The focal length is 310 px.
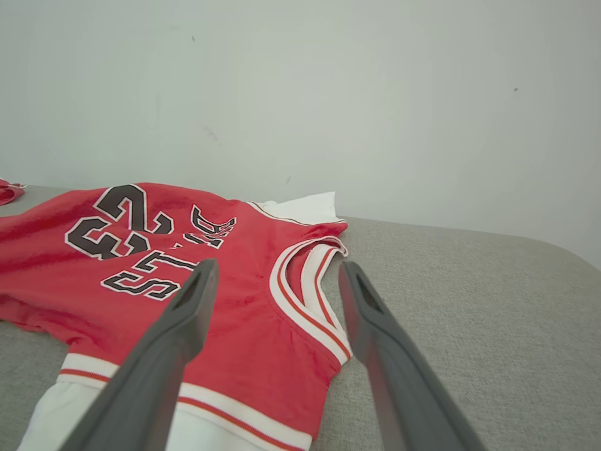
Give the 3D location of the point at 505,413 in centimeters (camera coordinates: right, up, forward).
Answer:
(12.9, -11.8, 18.5)

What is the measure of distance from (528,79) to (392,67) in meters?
0.221

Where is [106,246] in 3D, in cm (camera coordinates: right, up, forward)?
(-18.8, -2.0, 28.3)

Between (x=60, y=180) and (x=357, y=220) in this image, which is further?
(x=60, y=180)

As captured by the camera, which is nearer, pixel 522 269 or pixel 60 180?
pixel 522 269

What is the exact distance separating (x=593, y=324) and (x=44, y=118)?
3.178 ft

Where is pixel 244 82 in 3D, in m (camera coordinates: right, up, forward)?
(-0.104, 0.263, 0.575)

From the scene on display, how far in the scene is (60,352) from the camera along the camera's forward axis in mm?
190

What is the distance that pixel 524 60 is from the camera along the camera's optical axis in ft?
1.690

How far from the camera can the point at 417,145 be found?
22.91 inches

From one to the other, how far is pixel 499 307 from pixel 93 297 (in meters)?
0.347

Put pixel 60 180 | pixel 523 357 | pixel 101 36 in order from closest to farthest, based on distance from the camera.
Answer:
pixel 523 357 < pixel 101 36 < pixel 60 180

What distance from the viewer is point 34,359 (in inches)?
7.23

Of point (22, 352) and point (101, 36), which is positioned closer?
point (22, 352)

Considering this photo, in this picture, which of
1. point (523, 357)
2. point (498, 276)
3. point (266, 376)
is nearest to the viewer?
point (266, 376)

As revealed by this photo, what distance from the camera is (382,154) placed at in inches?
23.40

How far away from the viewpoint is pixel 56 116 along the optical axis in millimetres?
639

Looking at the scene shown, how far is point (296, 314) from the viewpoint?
222 mm

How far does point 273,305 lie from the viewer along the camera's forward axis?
0.769 ft

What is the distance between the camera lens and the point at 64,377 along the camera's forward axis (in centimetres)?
16.4

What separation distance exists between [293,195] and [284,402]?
1.648 feet

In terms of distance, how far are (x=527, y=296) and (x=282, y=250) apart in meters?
0.244

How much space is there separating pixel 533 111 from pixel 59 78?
35.45 inches
